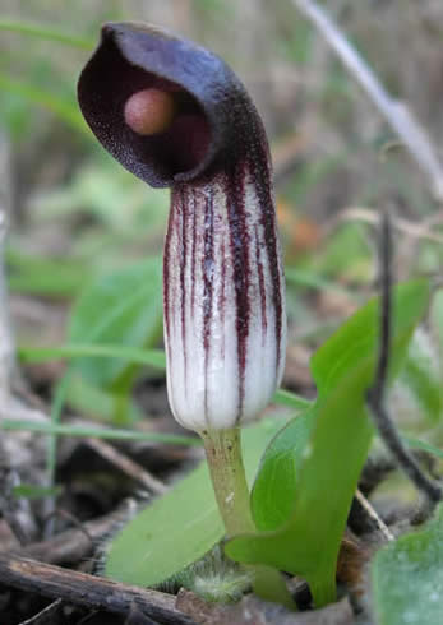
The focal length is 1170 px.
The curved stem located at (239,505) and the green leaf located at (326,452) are 2.3 cm apart.
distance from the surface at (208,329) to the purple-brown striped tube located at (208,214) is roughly 1.3 cm
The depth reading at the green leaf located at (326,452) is 11.8 cm.
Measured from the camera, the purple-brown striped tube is 13.2 cm away.
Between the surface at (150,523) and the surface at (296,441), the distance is 2.9 cm.
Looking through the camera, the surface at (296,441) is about 13.8 cm away.
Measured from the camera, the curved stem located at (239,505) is 13.7 cm away.
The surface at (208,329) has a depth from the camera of 13.2 cm.
